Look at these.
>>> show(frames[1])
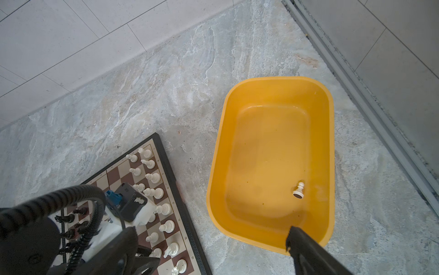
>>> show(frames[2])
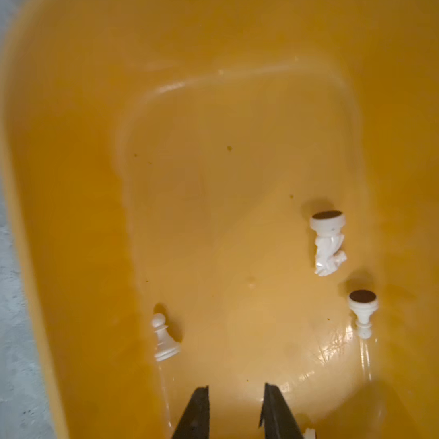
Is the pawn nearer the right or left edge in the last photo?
right
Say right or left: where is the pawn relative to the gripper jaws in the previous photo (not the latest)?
left
